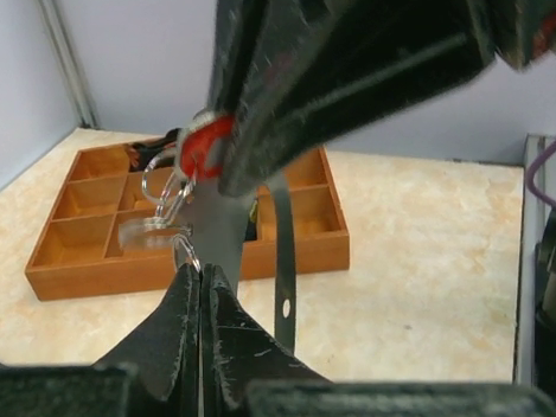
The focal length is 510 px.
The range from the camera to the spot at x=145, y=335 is 9.1cm.
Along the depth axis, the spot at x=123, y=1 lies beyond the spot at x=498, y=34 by 65.9cm.
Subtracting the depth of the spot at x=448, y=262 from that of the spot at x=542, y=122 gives 14.1cm.
